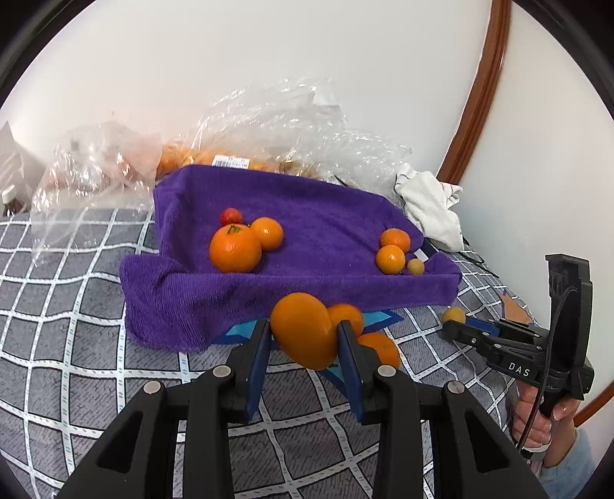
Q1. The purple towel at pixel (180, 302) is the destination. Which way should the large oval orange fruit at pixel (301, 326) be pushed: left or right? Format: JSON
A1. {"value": "left"}

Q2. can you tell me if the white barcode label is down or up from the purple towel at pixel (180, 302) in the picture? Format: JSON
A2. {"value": "up"}

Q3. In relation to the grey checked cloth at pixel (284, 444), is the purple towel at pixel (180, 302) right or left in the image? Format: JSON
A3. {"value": "left"}

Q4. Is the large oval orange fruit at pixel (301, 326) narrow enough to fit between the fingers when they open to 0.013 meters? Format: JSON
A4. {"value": false}

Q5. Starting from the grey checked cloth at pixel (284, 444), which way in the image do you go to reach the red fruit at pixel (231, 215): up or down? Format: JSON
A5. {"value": "up"}

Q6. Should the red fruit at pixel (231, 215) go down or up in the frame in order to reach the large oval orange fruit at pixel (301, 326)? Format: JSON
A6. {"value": "down"}

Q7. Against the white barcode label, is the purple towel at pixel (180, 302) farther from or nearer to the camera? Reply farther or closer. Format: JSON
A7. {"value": "closer"}

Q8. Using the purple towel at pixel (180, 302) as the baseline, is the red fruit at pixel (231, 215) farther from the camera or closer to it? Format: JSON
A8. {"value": "farther"}

